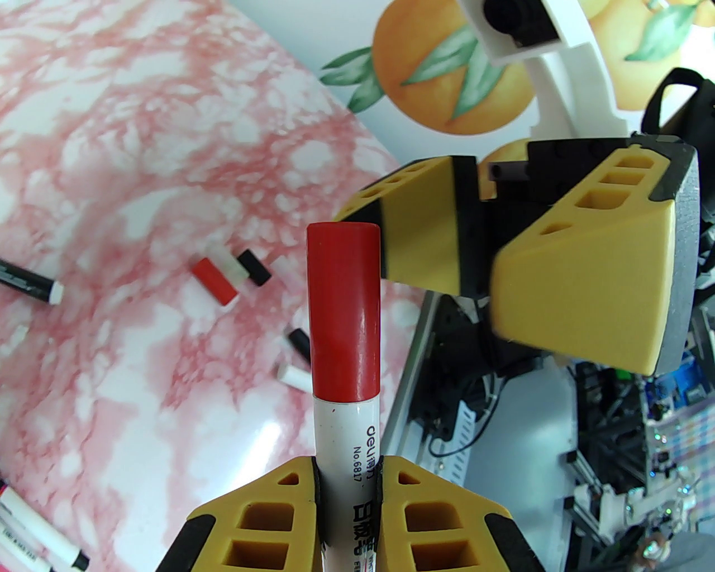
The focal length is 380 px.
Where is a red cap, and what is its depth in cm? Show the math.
Location: (343, 251)
Endpoints: (343, 222), (343, 402)
Apparent size = 402 - 222 = 180 px
Physical size ≈ 3.7 cm
Depth = focal length * physical size / apparent size = 380 * 3.7 / 180 = 7.8 cm
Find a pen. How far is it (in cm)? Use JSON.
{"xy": [38, 286], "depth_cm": 17.0}
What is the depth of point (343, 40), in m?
0.514
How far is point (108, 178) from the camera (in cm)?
24.3
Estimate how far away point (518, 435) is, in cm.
51.0
